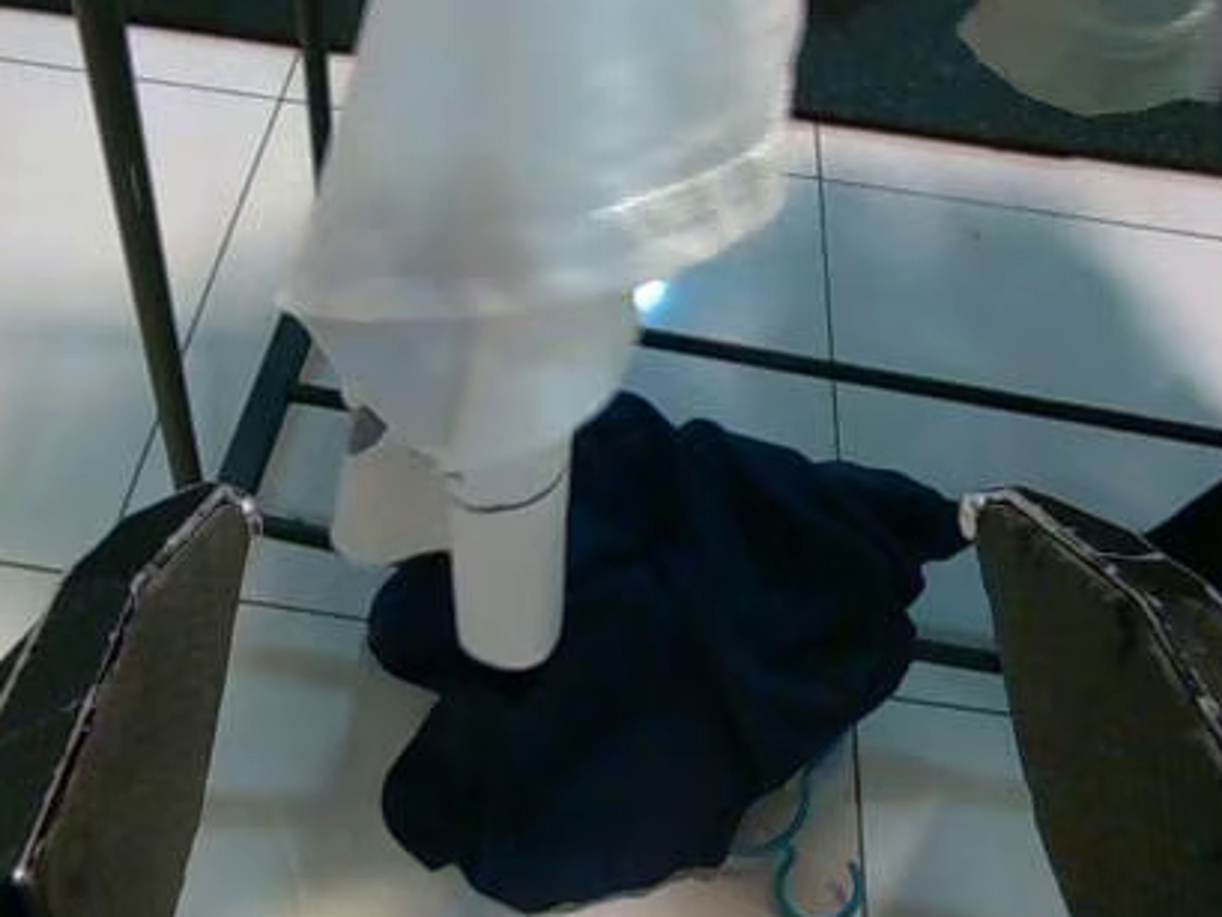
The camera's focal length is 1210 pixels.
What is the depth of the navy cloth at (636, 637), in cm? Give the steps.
True span ≈ 37.2 cm
Opposite edges: (416, 858), (811, 463)
Span in pixels = √((811 − 416)² + (858 − 463)²) = 559 px
Depth = focal length × true span / span in pixels = 1210 × 37.2 / 559 = 80.5 cm
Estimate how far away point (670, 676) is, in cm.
76.6
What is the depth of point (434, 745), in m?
0.82
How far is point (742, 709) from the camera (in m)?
0.75
